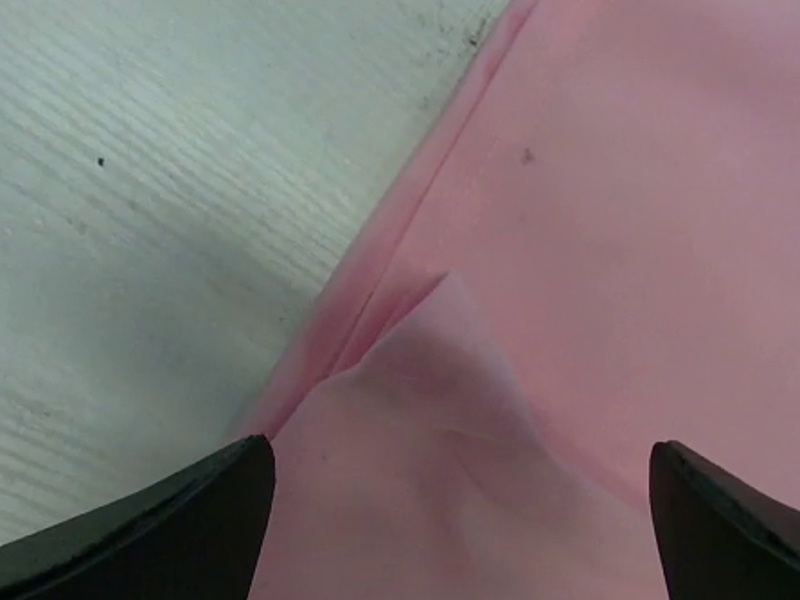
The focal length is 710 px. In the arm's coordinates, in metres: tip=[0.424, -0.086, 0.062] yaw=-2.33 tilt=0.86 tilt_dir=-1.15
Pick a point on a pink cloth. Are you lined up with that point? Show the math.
Pink cloth: at (736, 184)
Where the gripper would land if lowered vertically: (406, 418)
Error right in the image ≈ 0.105 m
Error up in the image ≈ 0.068 m
Image right, in the arm's axes = (cos(yaw), sin(yaw)) = (cos(-2.33), sin(-2.33)) = (-0.688, -0.725)
Image up, in the arm's axes = (-sin(yaw), cos(yaw)) = (0.725, -0.688)
Move = error right · image right + error up · image up = 0.105 · (-0.688, -0.725) + 0.068 · (0.725, -0.688) = (-0.023, -0.123) m
Goal = tip + move = (0.424, -0.086) + (-0.023, -0.123) = (0.401, -0.209) m
Distance to move = √((-0.023)² + (-0.123)²) = 0.125 m
Lined up (within 0.02 m)? 0.125 ≥ 0.02, so no
